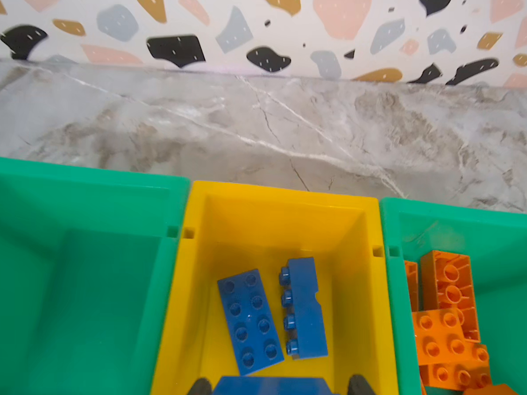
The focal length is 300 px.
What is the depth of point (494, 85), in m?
0.385
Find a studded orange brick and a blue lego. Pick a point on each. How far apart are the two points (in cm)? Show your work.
Studded orange brick: pixel (445, 269), depth ≈ 24.0 cm
Blue lego: pixel (253, 331), depth ≈ 20.7 cm
Gap across the image ≈ 15.6 cm
Depth gap = 24.0 - 20.7 = 3.3 cm
Straight-line distance = sqrt(gap across the image^2 + depth gap^2) = sqrt(15.6^2 + 3.3^2) = 15.9 cm
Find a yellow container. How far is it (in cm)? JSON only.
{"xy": [250, 226], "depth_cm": 21.2}
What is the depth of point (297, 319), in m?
0.201
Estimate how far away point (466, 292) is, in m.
0.236
